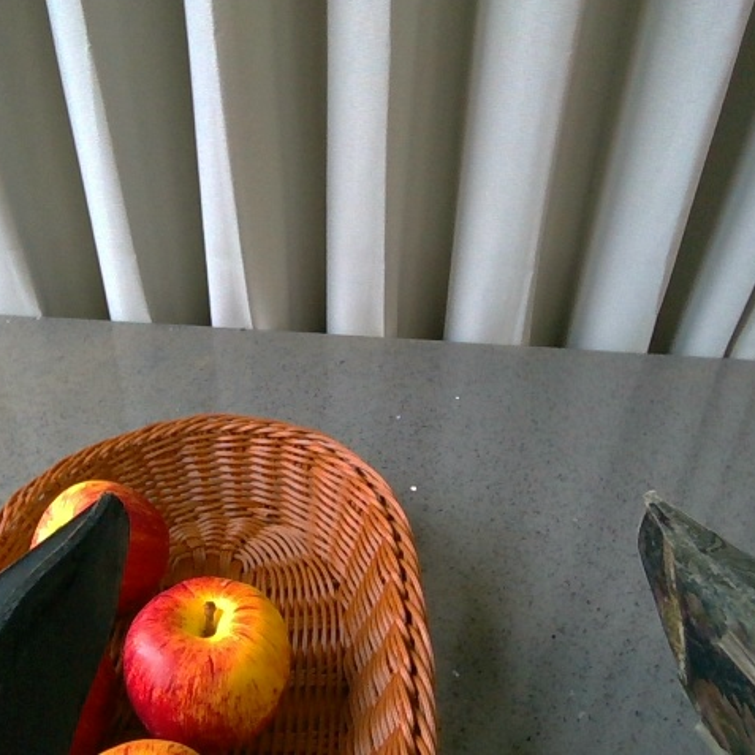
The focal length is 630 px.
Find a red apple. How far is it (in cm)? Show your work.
Pixel: (206, 648)
Edges: (127, 635), (284, 687)
Apparent span = sqrt((284 - 127)^2 + (687 - 635)^2) = 165 px
Actual span: about 7.1 cm
Distance from the camera = focal length * actual span / apparent span = 630 * 7.1 / 165 = 27.1 cm
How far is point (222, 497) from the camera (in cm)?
42.7
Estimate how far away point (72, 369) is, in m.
0.636
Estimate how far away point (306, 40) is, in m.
0.567
